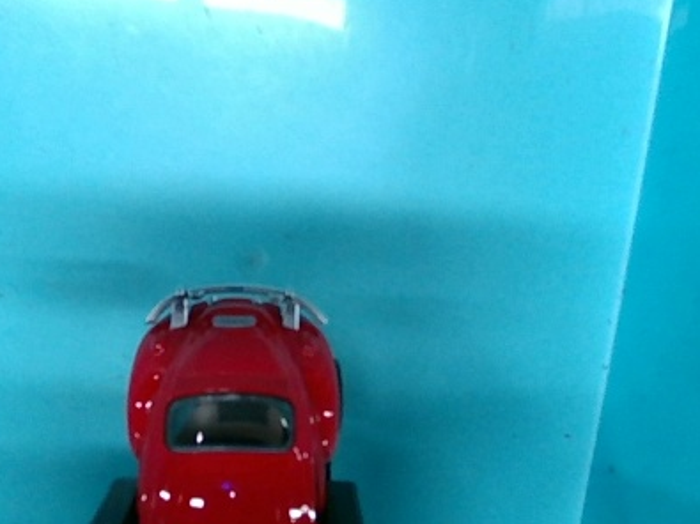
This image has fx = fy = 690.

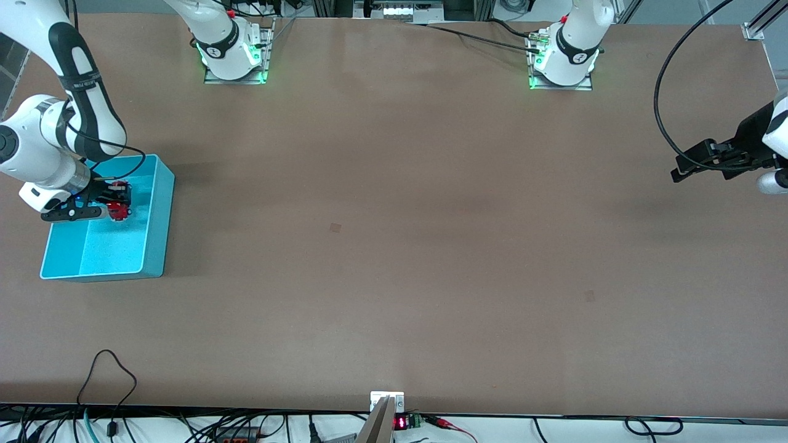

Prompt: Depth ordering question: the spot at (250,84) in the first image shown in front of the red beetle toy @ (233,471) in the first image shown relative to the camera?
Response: no

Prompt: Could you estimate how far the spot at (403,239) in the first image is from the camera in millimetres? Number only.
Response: 190

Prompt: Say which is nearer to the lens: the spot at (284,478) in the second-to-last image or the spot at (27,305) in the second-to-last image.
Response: spot at (284,478) in the second-to-last image

